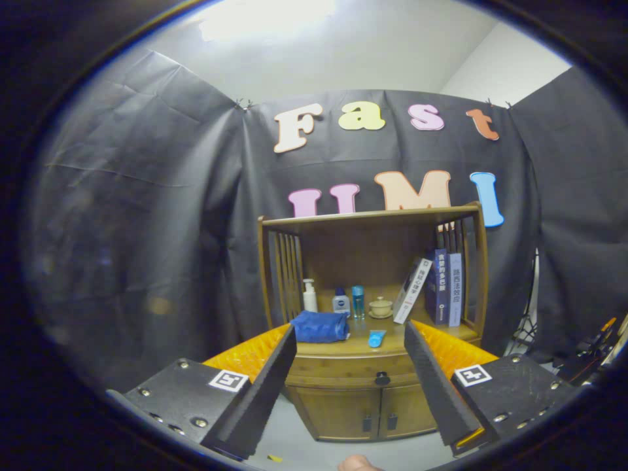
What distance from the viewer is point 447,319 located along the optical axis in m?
0.493

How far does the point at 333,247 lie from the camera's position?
832 millimetres

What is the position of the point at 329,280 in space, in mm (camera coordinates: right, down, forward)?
(57, 201, 823)

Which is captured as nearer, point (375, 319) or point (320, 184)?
point (375, 319)

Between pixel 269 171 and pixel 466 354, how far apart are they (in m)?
1.069

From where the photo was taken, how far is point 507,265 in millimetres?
675

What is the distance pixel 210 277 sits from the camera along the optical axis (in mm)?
787

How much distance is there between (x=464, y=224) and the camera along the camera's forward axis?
0.503 m

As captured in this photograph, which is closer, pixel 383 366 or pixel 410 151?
pixel 383 366

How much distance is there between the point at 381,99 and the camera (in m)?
0.923

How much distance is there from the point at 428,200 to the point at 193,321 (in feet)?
3.597

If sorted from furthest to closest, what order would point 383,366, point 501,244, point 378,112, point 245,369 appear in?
point 378,112
point 501,244
point 383,366
point 245,369

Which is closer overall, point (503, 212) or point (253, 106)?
point (503, 212)

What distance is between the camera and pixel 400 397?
37.2 centimetres

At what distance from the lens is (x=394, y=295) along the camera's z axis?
0.757m

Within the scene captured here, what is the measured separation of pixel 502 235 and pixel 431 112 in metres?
0.838

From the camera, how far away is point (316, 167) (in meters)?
0.950

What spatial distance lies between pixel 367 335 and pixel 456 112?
1346 millimetres

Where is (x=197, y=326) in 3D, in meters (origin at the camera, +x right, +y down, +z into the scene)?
(-0.448, 0.371, 0.641)

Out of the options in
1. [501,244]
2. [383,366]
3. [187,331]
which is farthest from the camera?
[501,244]

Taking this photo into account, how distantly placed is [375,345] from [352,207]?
0.633 metres

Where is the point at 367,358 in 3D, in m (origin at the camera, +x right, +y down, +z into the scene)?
(0.114, 0.334, 0.416)

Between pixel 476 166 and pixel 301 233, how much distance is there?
91.0cm
